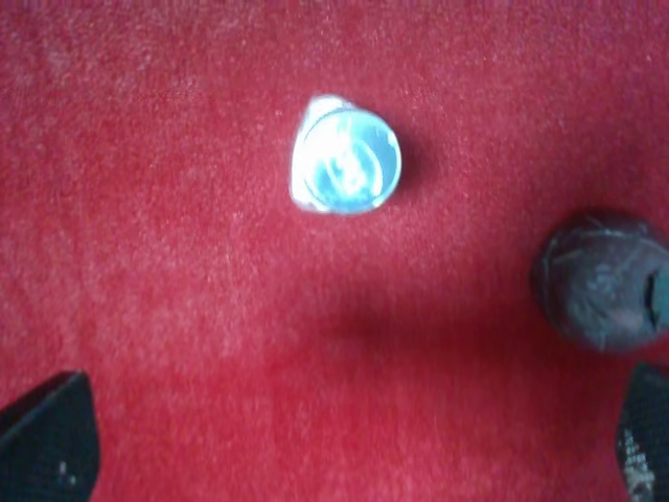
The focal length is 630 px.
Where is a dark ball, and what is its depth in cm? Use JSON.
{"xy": [602, 281], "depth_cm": 24.4}
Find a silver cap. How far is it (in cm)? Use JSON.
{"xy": [347, 167], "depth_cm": 19.0}
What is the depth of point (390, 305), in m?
0.289
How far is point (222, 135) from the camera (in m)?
0.268
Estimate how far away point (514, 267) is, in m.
0.292
